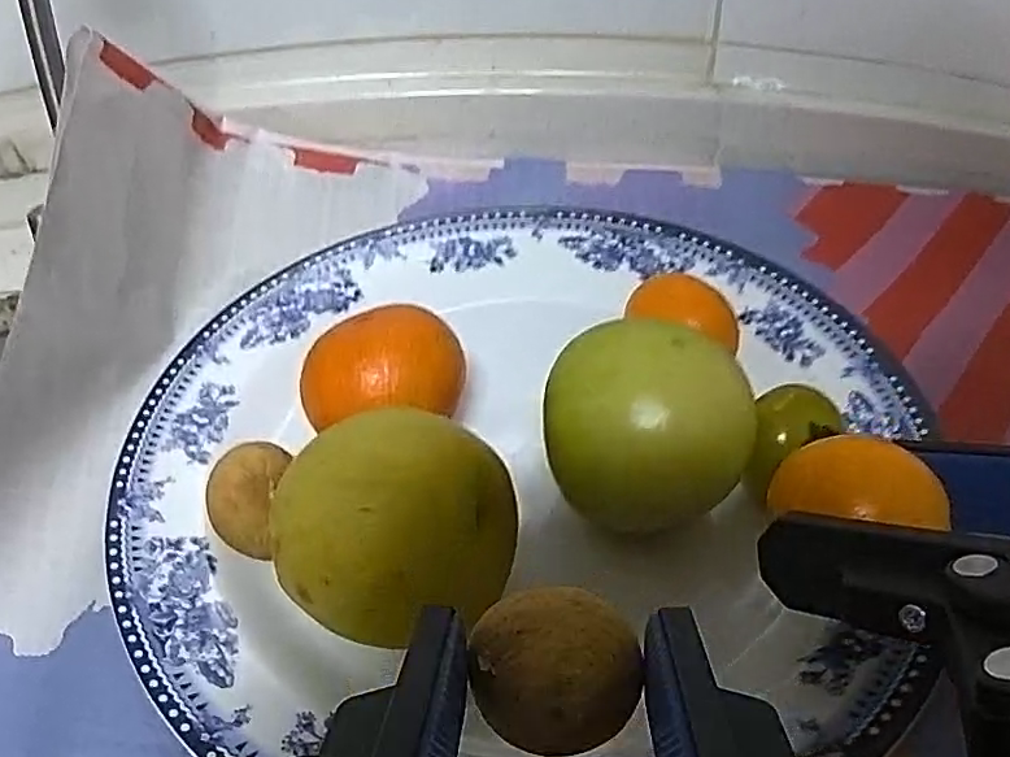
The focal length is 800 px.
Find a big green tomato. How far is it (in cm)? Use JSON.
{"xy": [649, 423], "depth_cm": 16.6}
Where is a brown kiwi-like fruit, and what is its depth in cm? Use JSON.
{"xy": [554, 670], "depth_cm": 11.2}
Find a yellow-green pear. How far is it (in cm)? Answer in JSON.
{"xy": [392, 527], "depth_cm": 14.1}
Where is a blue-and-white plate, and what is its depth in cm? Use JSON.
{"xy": [175, 443], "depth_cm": 19.7}
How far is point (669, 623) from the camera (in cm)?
11.1
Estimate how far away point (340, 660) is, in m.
0.16
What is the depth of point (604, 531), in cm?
19.2
